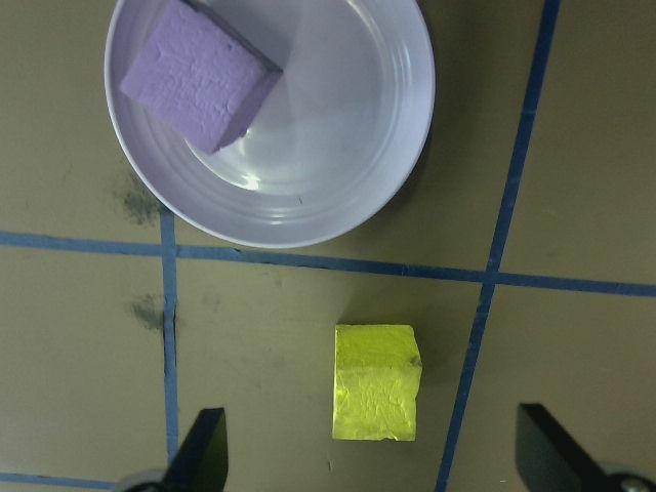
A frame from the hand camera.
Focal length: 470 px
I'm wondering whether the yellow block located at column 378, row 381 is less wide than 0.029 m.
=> No
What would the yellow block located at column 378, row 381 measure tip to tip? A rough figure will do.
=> 0.08 m
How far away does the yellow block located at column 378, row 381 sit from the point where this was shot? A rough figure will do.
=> 0.32 m
